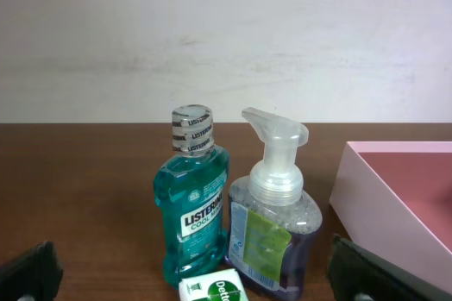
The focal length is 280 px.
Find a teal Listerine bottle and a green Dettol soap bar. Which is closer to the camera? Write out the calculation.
Teal Listerine bottle: at (192, 175), depth ≈ 21.4 cm
Green Dettol soap bar: at (211, 291), depth ≈ 23.8 cm
Compare the depths: 21.4 < 23.8
Answer: teal Listerine bottle
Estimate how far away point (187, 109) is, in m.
0.21
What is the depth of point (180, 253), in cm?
24.9
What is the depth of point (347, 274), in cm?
8.4
